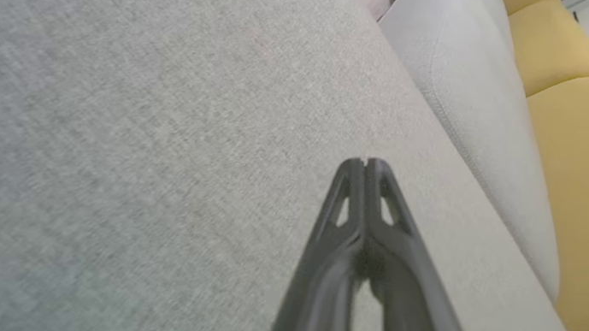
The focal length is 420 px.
[request] Tell me how far into the scene the point at x=269, y=158 sits, measured from the camera. I need it in cm. No need to be exact.
[reply] 19 cm.
[request] How big is the depth gap between the point at x=537, y=70 and the point at x=146, y=63 (cm)? No need to be exact.
[reply] 143 cm.
[request] Say the depth of the point at x=554, y=254. I need it in cm. No need to be exact.
[reply] 75 cm.
[request] How much distance lies between the point at x=245, y=317 and the point at x=537, y=70, point to point (cm)? No need to be exact.
[reply] 182 cm.
